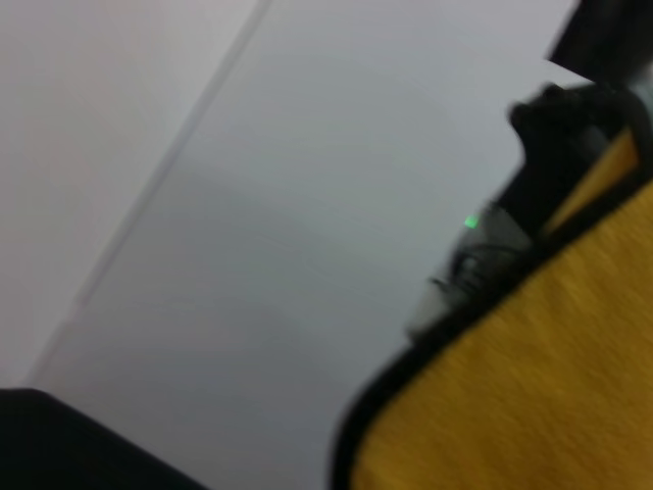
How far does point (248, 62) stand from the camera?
83.5 cm

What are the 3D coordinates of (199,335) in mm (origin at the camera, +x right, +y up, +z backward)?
(-150, -110, -778)

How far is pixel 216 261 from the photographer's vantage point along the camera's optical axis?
79.4 cm

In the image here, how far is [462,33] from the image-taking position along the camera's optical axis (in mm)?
868

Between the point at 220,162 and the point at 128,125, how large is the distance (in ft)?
0.50

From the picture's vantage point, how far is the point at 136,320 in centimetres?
77.1

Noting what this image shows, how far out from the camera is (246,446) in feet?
2.49

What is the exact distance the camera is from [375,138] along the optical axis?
2.754 ft

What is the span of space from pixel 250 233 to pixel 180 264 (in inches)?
3.84

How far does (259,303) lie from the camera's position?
0.79m

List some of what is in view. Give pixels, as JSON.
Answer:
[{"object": "towel", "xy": [531, 409]}]

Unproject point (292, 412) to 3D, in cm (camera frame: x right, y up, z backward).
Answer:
(-3.4, -20.4, -76.9)

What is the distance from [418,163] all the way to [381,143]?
5.8cm

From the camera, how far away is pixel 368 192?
0.83 metres

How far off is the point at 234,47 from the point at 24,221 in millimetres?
365
